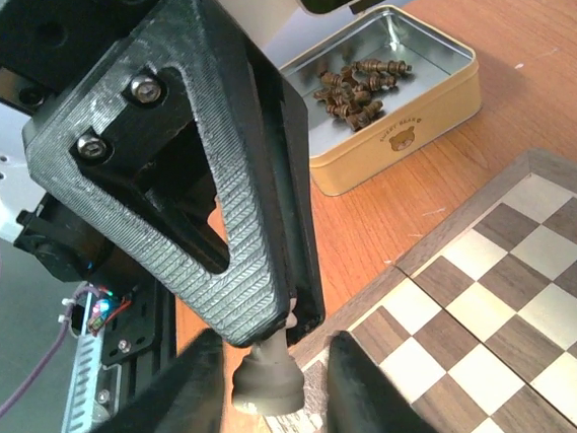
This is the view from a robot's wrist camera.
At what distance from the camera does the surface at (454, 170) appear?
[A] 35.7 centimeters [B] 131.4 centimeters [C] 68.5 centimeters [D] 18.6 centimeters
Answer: [A] 35.7 centimeters
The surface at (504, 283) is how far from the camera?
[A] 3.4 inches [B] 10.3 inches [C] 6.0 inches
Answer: [B] 10.3 inches
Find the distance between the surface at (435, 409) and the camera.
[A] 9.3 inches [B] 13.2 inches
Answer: [A] 9.3 inches
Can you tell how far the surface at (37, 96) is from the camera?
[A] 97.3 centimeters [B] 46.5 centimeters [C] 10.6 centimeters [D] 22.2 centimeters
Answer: [C] 10.6 centimeters
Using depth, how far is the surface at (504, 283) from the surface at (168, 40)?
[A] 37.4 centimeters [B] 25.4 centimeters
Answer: [B] 25.4 centimeters
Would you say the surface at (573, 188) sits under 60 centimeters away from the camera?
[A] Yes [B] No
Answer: [A] Yes
